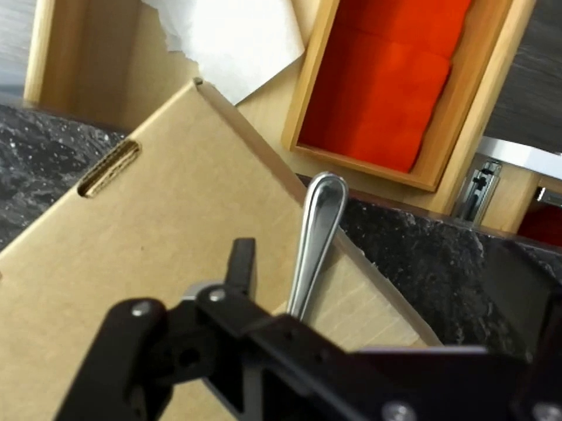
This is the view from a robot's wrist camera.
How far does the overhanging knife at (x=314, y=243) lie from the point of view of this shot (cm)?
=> Approx. 23 cm
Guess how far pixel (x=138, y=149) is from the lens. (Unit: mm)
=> Approx. 206 mm
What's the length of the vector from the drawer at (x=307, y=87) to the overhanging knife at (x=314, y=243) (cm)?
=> Approx. 20 cm
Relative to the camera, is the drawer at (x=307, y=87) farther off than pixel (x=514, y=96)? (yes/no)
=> No
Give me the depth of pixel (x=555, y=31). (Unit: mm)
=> Approx. 1211 mm
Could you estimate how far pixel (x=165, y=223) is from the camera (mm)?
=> Approx. 218 mm
